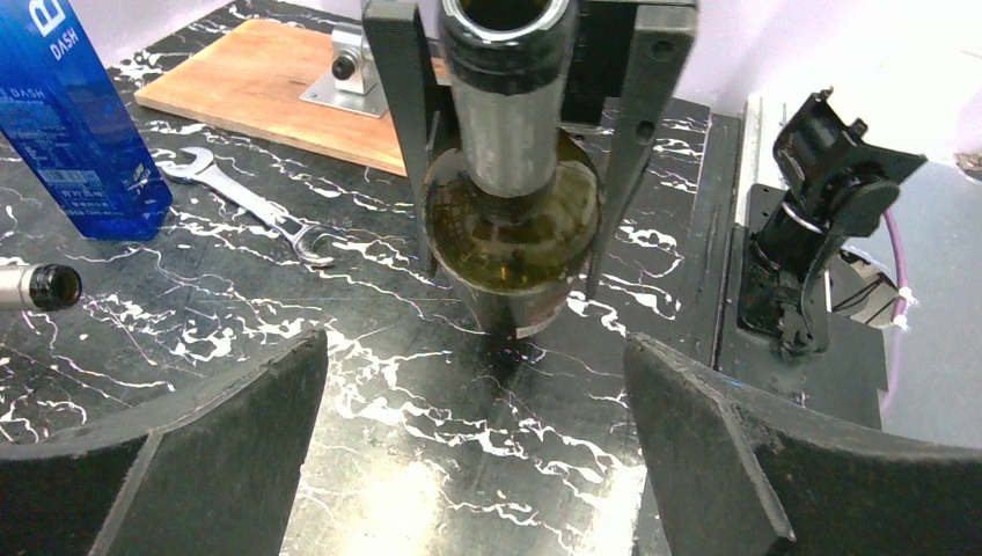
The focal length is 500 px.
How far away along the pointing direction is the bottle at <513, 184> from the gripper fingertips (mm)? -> 41 millimetres.
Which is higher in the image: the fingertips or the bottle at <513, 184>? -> The bottle at <513, 184>.
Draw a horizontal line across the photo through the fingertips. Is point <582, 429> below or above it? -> Below.
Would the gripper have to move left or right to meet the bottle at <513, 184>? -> Right.
